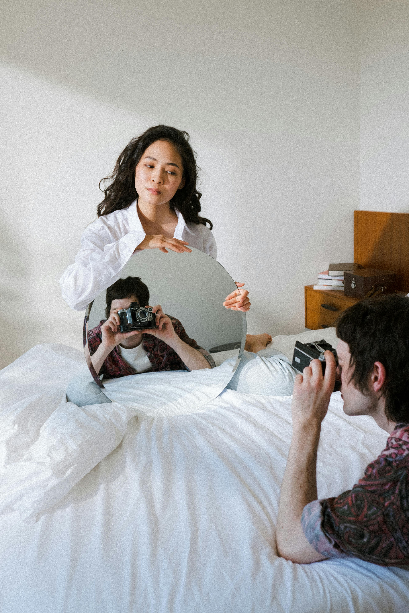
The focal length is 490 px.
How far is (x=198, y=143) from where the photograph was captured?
9.14ft

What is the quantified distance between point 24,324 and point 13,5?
5.34 ft

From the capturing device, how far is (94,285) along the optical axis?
1.48m

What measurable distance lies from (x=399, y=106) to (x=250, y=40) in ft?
2.98

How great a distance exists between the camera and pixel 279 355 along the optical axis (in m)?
1.73

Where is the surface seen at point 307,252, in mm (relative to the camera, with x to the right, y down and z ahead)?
(651, -344, 3105)

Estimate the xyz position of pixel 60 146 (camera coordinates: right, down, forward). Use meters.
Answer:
(-0.76, -0.85, 2.60)

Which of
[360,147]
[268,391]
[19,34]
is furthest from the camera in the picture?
[360,147]

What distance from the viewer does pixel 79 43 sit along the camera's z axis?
99.0 inches

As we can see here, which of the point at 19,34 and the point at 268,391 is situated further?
the point at 19,34

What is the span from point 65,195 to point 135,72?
757 mm

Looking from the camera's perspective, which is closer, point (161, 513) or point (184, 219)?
point (161, 513)

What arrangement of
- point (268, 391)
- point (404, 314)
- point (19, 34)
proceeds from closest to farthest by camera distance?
1. point (404, 314)
2. point (268, 391)
3. point (19, 34)

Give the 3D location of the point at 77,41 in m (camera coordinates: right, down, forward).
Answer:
(-0.65, -1.36, 2.51)

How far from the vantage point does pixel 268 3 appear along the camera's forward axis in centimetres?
276

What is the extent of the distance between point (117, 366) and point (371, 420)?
0.78 meters

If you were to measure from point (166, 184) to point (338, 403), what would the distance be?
91cm

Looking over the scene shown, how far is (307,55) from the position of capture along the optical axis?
287 cm

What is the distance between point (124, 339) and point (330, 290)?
180cm

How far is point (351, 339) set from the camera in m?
0.98

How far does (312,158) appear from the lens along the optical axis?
299 centimetres

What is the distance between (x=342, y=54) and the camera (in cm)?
292
